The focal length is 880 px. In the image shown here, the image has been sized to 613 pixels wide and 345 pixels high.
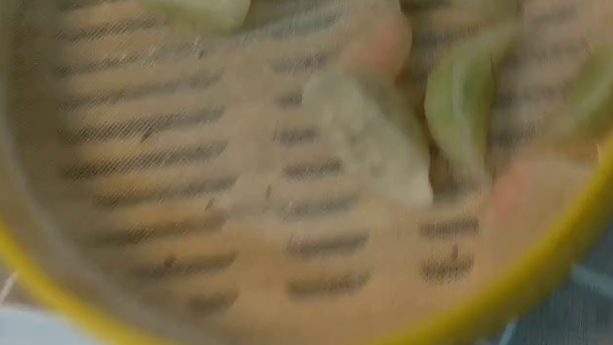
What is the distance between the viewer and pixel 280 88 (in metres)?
0.326

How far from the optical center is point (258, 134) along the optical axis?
12.82 inches

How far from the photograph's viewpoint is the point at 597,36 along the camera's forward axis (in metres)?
0.288

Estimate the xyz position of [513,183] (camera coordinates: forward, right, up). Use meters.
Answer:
(0.285, 0.068, -0.004)

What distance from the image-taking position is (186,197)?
1.079 feet

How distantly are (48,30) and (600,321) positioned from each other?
0.779 feet

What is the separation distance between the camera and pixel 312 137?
1.036 feet

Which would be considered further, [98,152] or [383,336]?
[98,152]

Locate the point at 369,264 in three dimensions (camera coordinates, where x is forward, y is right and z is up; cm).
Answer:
(29.8, 2.1, -3.1)

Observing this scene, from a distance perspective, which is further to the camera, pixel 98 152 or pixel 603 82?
pixel 98 152

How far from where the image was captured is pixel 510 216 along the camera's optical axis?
0.912ft

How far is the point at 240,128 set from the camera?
1.080 ft

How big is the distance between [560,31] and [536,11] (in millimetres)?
12

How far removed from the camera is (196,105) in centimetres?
33.7

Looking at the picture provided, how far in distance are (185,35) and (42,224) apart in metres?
0.088

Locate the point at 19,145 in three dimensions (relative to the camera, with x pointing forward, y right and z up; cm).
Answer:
(33.7, -10.5, 1.0)

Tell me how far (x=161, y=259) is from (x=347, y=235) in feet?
0.227

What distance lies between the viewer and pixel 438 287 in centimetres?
28.3

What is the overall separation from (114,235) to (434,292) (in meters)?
0.121

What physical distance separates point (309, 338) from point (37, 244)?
98mm
